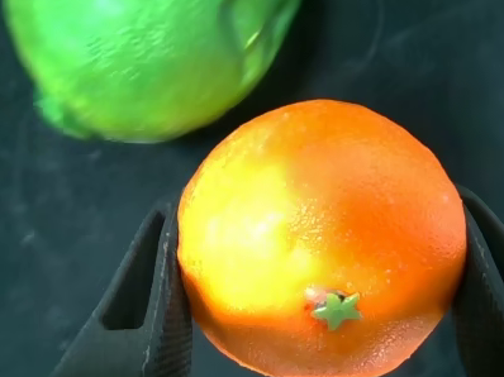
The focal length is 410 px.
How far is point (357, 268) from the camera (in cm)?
7.8
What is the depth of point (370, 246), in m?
0.078
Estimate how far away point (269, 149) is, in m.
0.084
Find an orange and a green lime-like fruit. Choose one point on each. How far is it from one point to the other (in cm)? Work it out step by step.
Orange: at (321, 252), depth: about 7.6 cm
Green lime-like fruit: at (147, 56), depth: about 8.7 cm
Offset in the image plane: about 5.4 cm
Depth offset = 8.7 - 7.6 = 1.1 cm
Distance = sqrt(offset in the image plane^2 + depth offset^2) = sqrt(5.4^2 + 1.1^2) = 5.5 cm
